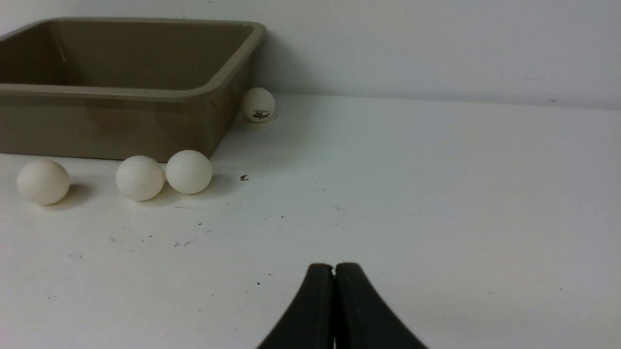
Measure the width of the printed ball at (259, 105) from the image. Report lengths in centimeters.

About 4.0 centimetres, judging by the image.

how far away is the printed ball at (259, 105) from the camera in this shot
Report lengths in centimeters.

50.9 centimetres or so.

Say how far the lone ball at (43, 182) is from the worktop at (436, 204). Report lengths in centimeters.

Around 34.3 centimetres.

